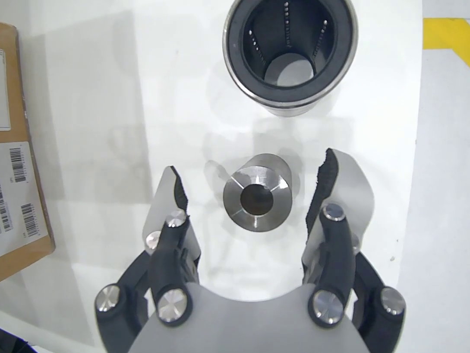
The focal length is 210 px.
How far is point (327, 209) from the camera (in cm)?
7.7
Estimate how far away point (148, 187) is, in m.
0.180
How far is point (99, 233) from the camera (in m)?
0.200
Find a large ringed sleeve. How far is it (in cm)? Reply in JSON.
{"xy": [290, 57], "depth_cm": 13.9}
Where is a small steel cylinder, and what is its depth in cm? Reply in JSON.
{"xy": [256, 198], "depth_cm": 10.9}
